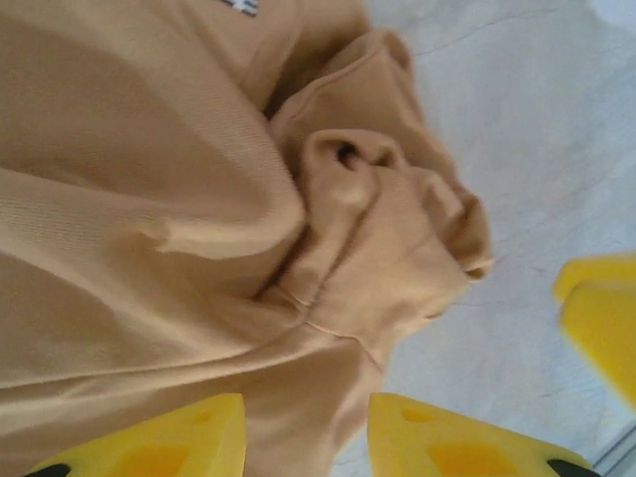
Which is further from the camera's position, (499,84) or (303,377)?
(499,84)

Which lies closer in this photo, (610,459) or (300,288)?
(300,288)

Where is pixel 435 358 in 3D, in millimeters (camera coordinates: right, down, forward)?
(65, 66, 245)

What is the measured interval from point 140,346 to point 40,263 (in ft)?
0.089

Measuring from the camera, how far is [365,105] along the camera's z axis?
13.6 cm

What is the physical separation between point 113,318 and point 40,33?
0.057 meters

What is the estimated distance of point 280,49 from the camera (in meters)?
0.119

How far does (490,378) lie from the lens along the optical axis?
0.283 m

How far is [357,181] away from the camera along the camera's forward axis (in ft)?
0.364

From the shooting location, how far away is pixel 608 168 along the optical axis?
313 millimetres

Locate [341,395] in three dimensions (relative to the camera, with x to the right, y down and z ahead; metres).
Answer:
(0.007, 0.048, 0.133)

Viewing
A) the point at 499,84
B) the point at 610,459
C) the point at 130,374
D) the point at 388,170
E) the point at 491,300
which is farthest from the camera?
the point at 610,459

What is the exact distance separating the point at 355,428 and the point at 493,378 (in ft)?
0.582

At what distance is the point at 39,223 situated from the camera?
0.080 m

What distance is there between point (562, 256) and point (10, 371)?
31.4 cm

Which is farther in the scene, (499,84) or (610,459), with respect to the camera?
(610,459)

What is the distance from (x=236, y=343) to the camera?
0.108 meters

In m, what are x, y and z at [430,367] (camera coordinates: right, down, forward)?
(0.061, 0.071, 0.244)

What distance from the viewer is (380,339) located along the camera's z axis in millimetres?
145

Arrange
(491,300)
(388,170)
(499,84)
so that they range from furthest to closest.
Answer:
1. (491,300)
2. (499,84)
3. (388,170)

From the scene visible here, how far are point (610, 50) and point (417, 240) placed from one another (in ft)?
0.802

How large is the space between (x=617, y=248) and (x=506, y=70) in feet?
0.678

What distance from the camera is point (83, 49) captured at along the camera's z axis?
0.268ft
